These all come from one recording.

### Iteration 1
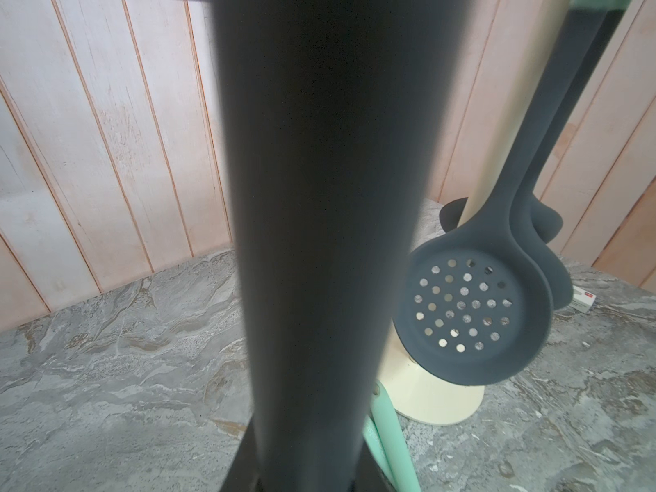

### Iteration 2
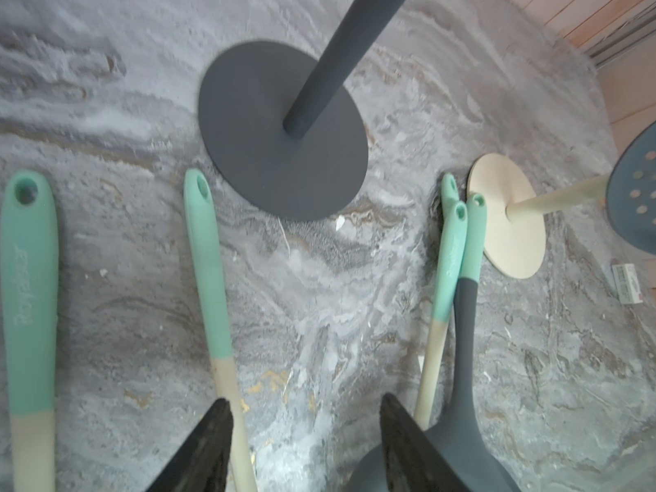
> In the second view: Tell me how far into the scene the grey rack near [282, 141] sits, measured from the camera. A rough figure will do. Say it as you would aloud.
Two hundred seven millimetres.
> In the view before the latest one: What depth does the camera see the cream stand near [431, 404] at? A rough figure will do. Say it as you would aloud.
Two hundred eighty-five millimetres.
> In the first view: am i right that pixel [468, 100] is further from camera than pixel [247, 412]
Yes.
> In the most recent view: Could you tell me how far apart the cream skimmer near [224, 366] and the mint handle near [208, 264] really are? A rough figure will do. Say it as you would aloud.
Fifty-five millimetres.
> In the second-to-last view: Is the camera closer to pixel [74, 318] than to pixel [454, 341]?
No.
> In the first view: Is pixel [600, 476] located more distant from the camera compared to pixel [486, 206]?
Yes.
